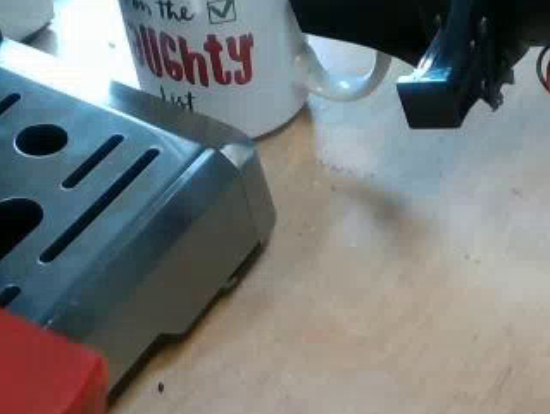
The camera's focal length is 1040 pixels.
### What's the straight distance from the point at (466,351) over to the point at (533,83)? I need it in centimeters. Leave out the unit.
18.0

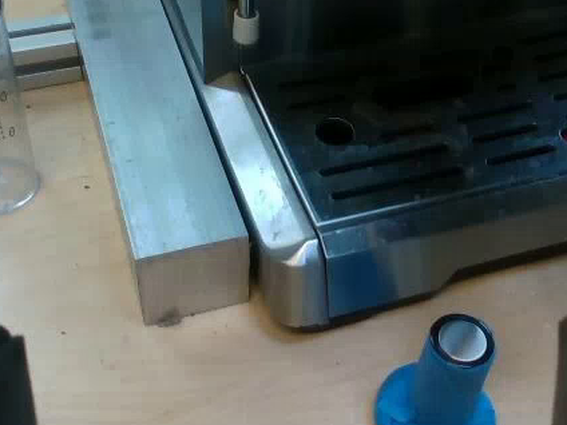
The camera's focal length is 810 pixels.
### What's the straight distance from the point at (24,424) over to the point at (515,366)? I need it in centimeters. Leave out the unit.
30.0

